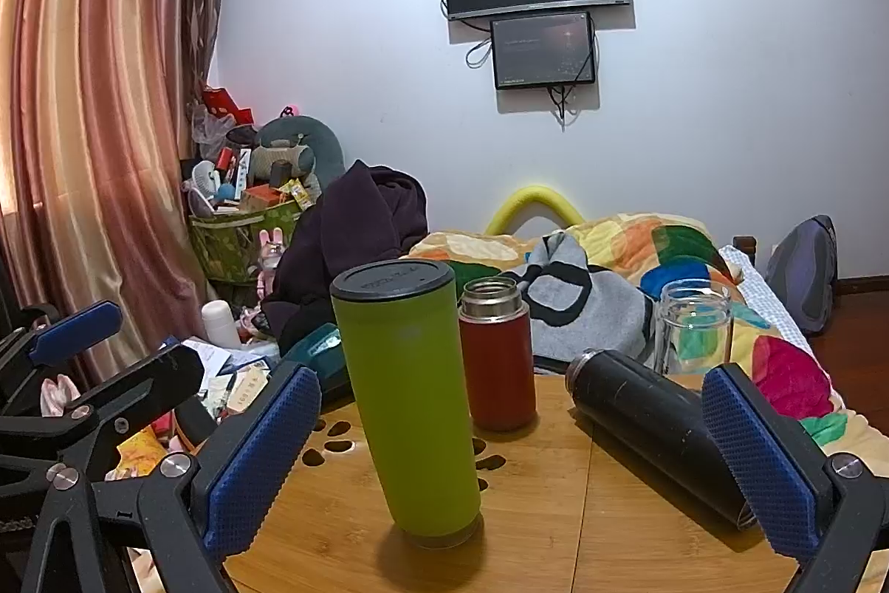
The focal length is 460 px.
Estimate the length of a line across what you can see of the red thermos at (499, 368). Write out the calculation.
Physical size ≈ 13.9 cm
Endpoints: (489, 276), (507, 434)
Size in the image = √((507 − 489)² + (434 − 276)²) = 159 px
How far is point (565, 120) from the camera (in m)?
1.818
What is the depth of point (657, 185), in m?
1.818
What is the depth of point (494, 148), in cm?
191.1
